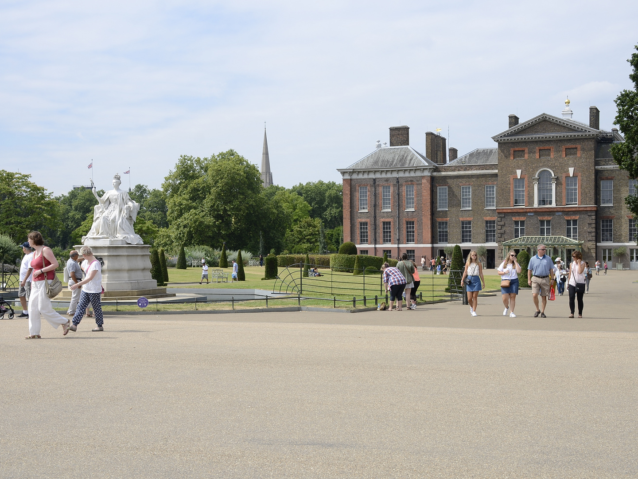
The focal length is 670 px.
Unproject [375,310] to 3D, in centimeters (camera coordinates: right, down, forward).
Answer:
(168, 212, 2005)

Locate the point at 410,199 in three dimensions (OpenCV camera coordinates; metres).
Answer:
(9.47, -4.10, 69.32)

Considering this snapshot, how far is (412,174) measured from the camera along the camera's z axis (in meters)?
68.9

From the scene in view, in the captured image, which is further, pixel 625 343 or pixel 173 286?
pixel 173 286

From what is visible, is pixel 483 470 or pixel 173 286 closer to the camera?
pixel 483 470

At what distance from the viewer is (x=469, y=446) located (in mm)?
5196

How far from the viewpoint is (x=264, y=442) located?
5334 millimetres

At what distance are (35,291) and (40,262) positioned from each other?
0.51 meters

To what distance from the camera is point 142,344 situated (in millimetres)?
11100

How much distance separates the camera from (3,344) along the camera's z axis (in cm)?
1111

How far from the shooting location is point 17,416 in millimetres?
6217

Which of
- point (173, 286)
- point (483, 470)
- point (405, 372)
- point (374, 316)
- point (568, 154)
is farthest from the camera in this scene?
point (568, 154)

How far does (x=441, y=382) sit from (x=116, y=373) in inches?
156

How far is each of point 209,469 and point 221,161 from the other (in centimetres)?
6571

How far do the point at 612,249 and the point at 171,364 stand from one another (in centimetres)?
6141

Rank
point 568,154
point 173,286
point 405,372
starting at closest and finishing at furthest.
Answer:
point 405,372 < point 173,286 < point 568,154

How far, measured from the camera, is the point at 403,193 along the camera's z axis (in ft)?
228

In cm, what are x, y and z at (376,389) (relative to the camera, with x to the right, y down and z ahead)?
(63, 163, 732)

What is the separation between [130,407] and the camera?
654 centimetres

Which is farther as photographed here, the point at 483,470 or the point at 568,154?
the point at 568,154

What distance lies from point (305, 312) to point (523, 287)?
2006 cm

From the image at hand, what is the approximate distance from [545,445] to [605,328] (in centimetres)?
945

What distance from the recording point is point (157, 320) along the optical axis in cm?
1682
